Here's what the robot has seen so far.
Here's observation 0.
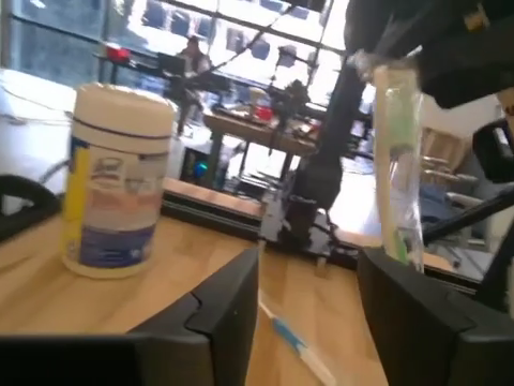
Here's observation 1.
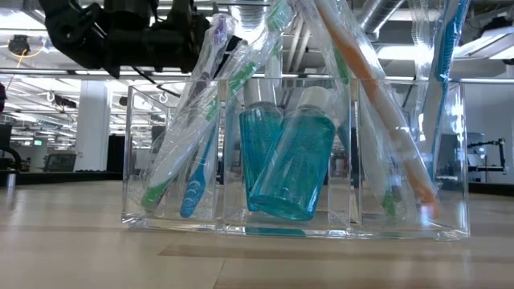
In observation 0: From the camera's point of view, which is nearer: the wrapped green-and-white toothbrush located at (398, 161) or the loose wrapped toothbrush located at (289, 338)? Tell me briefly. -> Looks like the wrapped green-and-white toothbrush.
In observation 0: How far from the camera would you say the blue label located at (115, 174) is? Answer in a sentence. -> Its depth is about 14.8 inches.
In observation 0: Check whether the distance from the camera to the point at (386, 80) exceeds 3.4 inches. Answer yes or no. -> Yes.
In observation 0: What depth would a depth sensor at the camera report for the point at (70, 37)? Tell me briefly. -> Approximately 177.9 inches.
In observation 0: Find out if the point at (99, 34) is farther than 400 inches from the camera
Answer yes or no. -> No.
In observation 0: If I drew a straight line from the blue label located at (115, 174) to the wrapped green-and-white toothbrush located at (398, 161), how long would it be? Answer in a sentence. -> It's about 12.5 inches.
